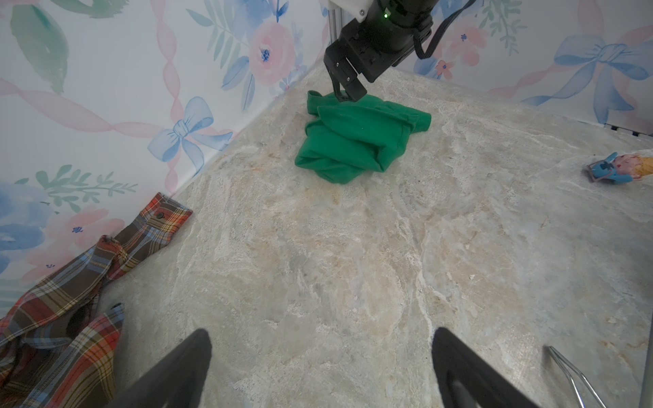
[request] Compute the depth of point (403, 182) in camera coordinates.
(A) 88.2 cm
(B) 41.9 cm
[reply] B
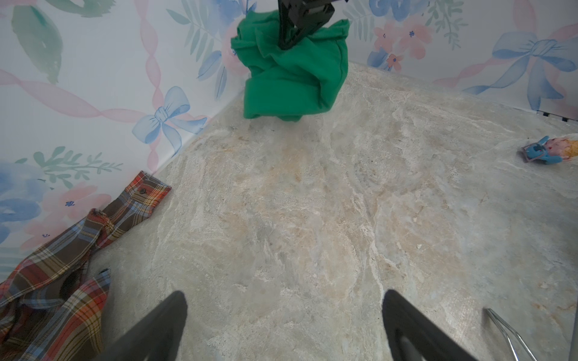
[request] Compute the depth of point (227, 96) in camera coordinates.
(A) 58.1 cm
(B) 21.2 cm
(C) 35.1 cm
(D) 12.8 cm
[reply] A
